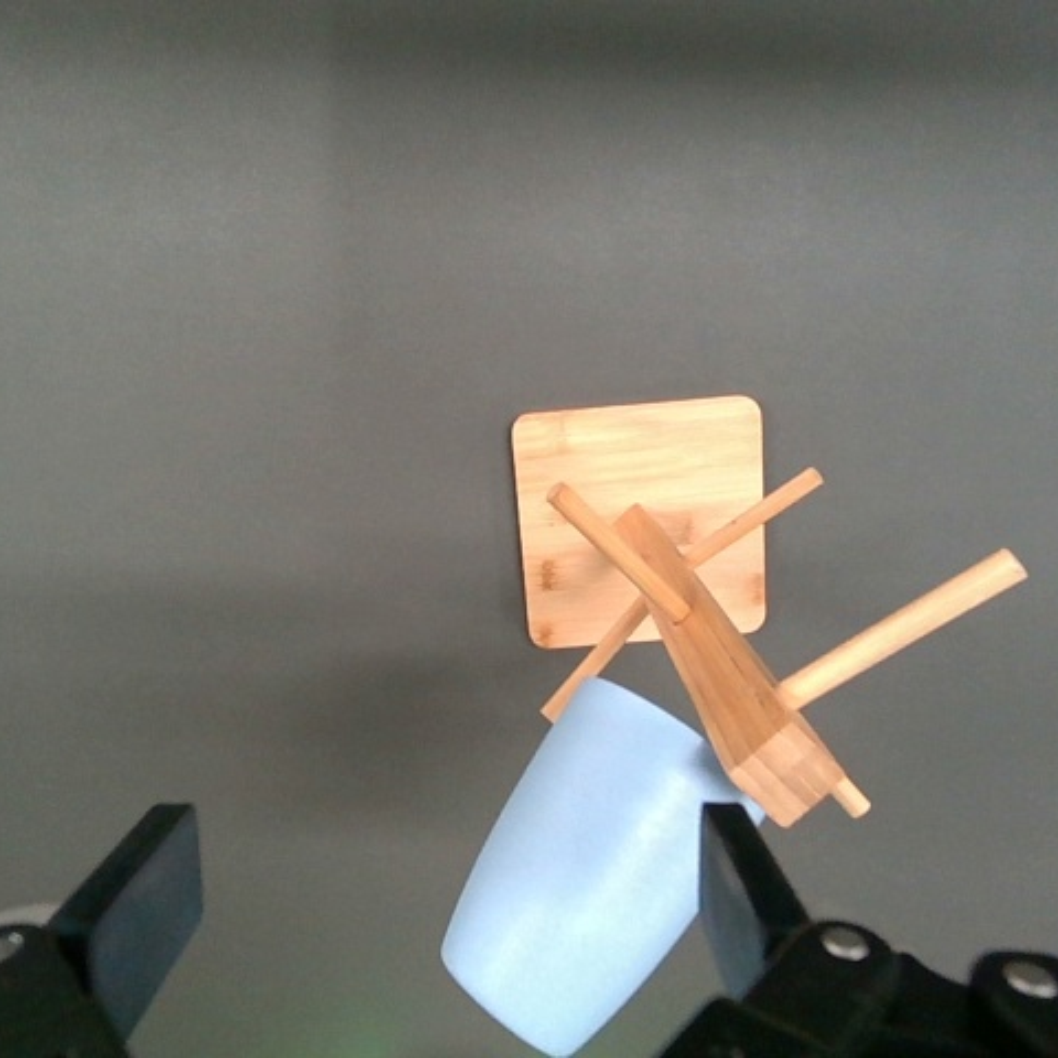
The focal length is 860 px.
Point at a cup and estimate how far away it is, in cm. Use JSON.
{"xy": [578, 898], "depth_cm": 26.0}
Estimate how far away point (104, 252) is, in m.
0.55
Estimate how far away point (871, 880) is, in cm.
62.8
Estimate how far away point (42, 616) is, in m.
0.60
